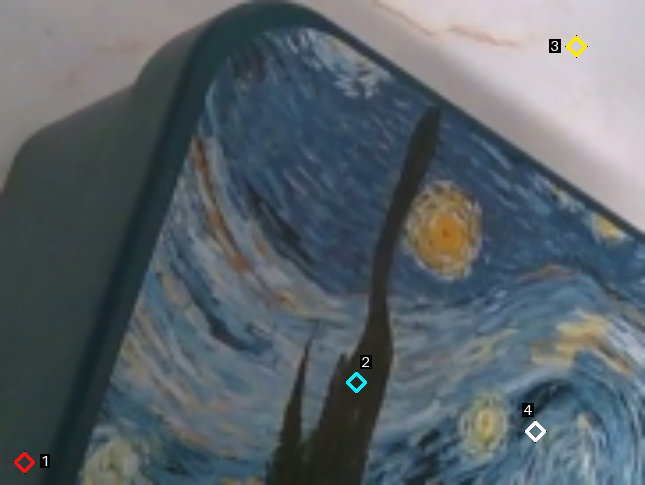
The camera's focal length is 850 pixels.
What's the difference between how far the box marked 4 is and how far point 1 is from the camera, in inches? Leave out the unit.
1.4
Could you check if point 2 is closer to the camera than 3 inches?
no
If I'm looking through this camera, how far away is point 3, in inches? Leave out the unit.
9.8
